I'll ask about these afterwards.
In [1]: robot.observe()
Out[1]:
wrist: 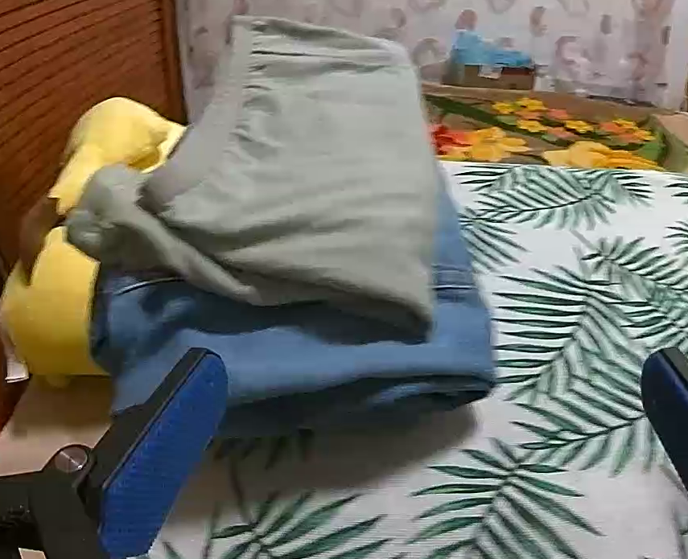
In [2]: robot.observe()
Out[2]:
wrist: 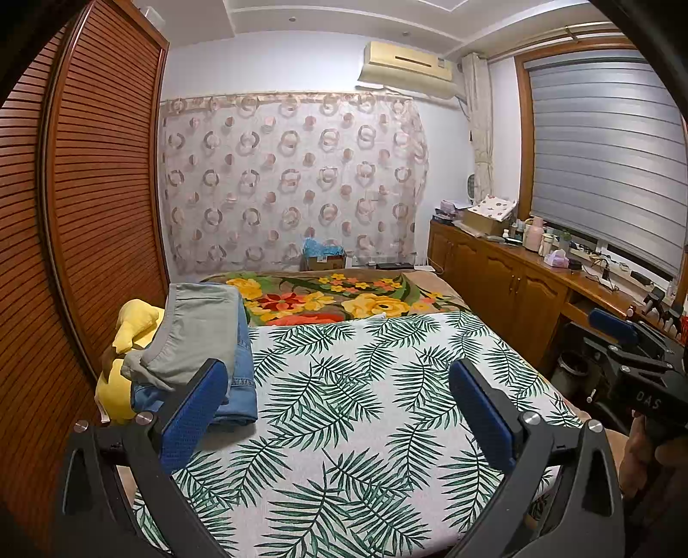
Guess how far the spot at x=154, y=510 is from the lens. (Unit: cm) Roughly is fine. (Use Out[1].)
8cm
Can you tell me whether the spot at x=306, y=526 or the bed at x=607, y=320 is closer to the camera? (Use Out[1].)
the spot at x=306, y=526
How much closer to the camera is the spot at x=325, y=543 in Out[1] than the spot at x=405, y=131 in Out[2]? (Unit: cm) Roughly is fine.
187cm
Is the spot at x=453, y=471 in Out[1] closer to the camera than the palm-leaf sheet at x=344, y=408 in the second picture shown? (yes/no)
yes
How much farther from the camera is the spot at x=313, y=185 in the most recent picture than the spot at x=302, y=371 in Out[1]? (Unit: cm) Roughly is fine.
195cm
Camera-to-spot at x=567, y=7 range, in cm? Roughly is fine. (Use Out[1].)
177cm
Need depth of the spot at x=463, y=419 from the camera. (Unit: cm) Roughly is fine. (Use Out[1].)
24cm
